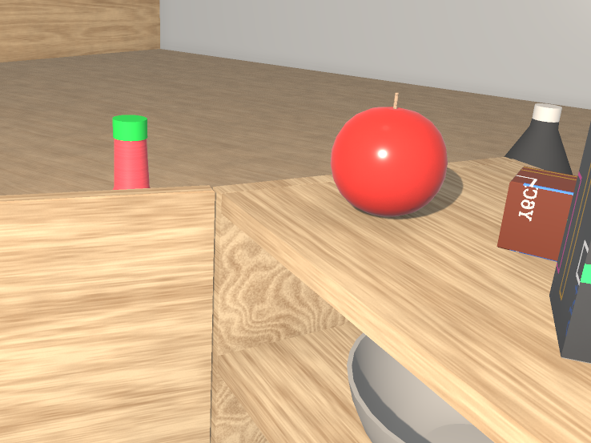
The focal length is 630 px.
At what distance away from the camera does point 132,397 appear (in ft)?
1.588

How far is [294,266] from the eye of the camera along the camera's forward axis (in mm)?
361

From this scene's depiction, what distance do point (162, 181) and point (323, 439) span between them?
1.026m

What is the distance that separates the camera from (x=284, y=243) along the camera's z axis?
36.8 cm

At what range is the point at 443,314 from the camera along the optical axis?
298mm

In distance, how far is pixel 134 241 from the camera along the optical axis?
17.28 inches

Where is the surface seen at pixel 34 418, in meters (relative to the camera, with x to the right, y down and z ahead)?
(-0.191, 0.145, 0.461)

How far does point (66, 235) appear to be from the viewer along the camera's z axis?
0.420 metres

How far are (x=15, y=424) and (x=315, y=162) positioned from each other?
1.197 metres

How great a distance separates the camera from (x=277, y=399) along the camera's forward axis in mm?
444

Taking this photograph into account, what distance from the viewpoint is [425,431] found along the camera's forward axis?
41.5 cm

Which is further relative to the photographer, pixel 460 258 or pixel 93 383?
pixel 93 383

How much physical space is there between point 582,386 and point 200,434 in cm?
35.1

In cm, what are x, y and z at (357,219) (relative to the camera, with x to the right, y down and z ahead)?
(4.1, -0.2, 41.2)

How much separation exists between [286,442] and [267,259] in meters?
0.139

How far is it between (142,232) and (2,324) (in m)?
0.111

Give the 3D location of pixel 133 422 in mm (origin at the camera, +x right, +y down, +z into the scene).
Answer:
(-127, 158, 492)

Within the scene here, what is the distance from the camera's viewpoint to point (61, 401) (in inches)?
18.24

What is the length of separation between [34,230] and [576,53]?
8.840 ft
